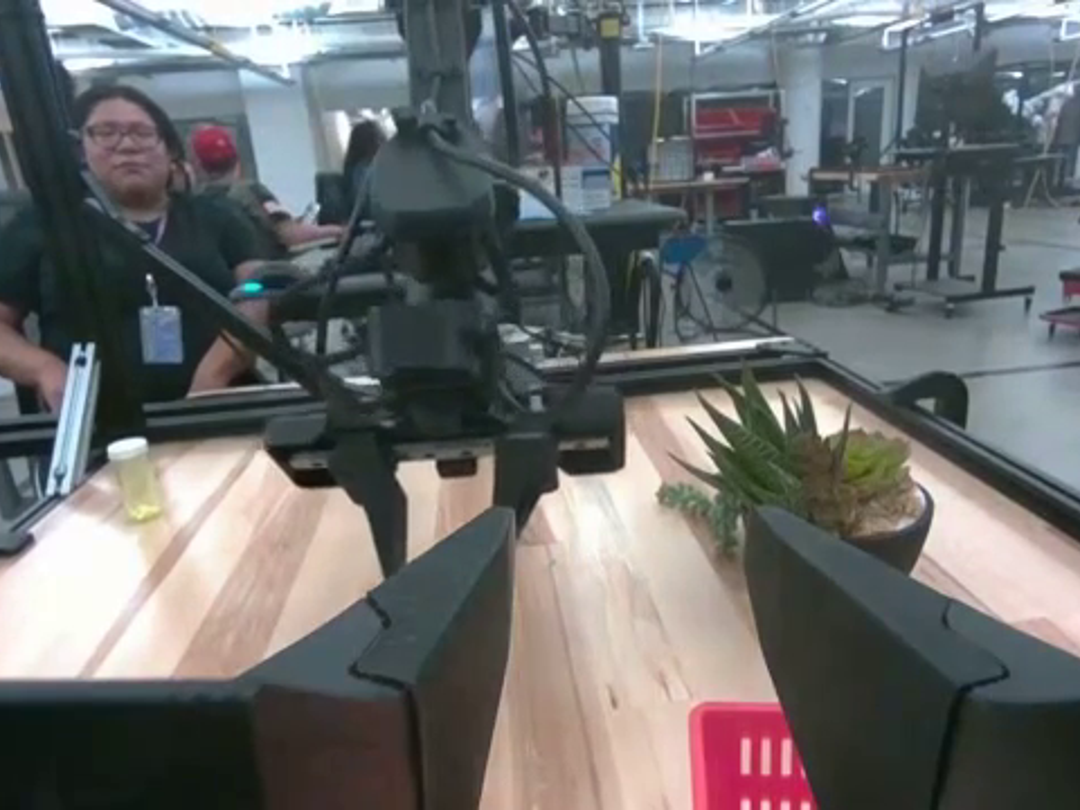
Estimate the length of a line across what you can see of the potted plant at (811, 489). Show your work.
Real size ≈ 12.7 cm
Opposite edges: (705, 442), (925, 539)
Apparent size = √((925 − 705)² + (539 − 442)²) = 240 px
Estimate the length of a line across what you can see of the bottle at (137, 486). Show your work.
Real size ≈ 6.5 cm
Opposite edges: (125, 440), (146, 519)
Apparent size = √((146 − 125)² + (519 − 440)²) = 82 px
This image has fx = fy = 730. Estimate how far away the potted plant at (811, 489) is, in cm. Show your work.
Distance from the camera = focal length × real size ÷ apparent size = 730 × 12.7 ÷ 240 = 38.6 cm
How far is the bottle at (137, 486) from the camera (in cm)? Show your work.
Distance from the camera = focal length × real size ÷ apparent size = 730 × 6.5 ÷ 82 = 57.9 cm
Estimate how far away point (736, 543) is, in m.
0.48
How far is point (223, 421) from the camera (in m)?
0.76
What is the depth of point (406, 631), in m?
0.07
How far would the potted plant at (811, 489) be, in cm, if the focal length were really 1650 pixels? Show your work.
Distance from the camera = focal length × real size ÷ apparent size = 1650 × 12.7 ÷ 240 = 87.3 cm
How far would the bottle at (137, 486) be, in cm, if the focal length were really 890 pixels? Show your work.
Distance from the camera = focal length × real size ÷ apparent size = 890 × 6.5 ÷ 82 = 70.5 cm
